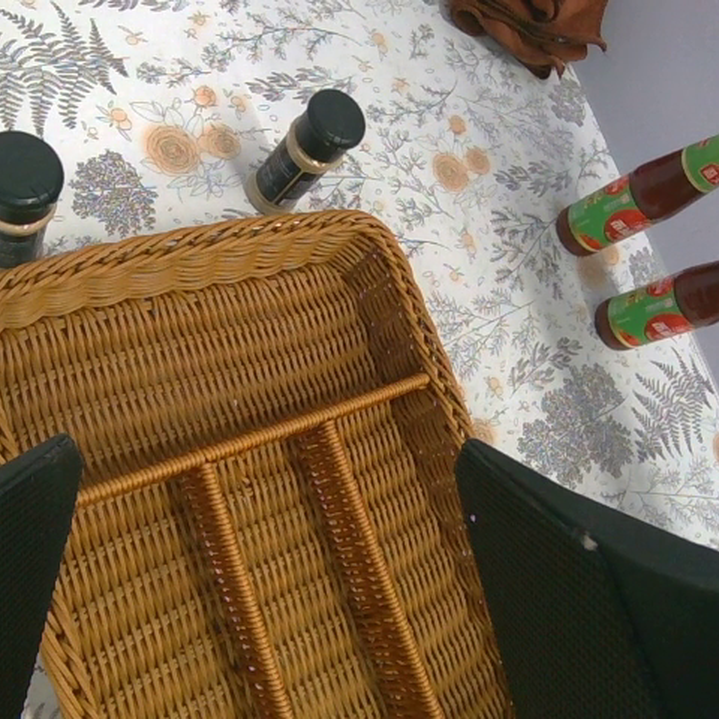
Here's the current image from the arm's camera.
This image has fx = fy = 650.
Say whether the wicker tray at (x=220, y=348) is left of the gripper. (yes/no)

Yes.

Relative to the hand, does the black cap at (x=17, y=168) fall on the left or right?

Left.

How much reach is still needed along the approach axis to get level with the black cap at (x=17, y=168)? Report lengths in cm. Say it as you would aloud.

Nineteen centimetres.

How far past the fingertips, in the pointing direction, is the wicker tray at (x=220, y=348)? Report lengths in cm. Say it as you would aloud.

Twenty-one centimetres.

